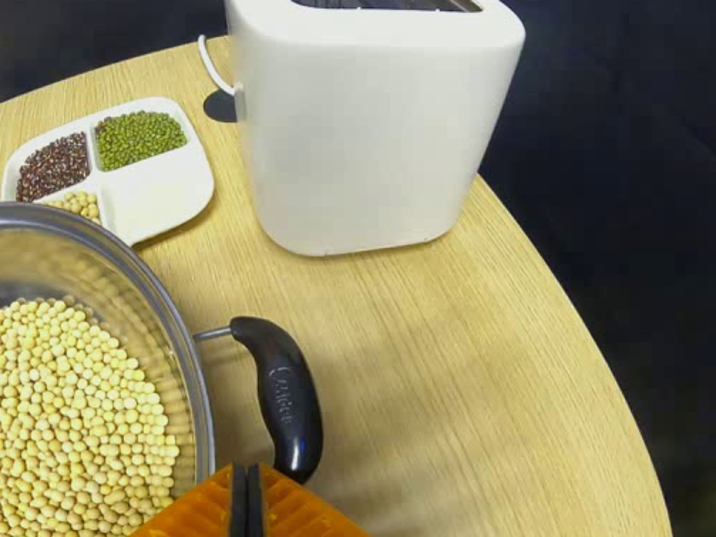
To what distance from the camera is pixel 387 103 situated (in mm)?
168

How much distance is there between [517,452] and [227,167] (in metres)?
0.271

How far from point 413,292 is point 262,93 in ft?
0.482

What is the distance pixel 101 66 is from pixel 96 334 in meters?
0.399

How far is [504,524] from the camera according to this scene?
18.5 cm

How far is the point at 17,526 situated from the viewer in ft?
0.458

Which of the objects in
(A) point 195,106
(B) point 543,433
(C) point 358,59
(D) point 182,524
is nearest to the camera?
(D) point 182,524

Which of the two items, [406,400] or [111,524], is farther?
[406,400]

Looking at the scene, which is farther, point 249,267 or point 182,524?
point 249,267

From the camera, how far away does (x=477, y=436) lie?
21.1cm

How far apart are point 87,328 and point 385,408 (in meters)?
0.162

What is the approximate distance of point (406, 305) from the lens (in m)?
0.250

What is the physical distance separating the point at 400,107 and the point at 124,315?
0.165 metres

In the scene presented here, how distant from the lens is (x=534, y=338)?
0.246 meters

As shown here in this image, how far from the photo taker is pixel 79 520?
0.489 feet

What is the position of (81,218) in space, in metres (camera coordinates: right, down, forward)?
(-0.123, -0.027, 0.177)

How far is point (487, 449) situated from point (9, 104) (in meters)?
0.542

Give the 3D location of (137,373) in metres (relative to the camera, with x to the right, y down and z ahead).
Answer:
(-0.106, 0.060, 0.198)

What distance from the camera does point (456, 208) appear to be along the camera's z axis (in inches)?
9.87

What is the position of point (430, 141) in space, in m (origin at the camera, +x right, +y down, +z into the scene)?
(0.034, -0.062, 0.193)

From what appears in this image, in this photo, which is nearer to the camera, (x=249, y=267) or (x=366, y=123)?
(x=366, y=123)

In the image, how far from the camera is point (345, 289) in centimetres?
25.2

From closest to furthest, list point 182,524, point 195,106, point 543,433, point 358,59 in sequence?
point 182,524
point 358,59
point 543,433
point 195,106
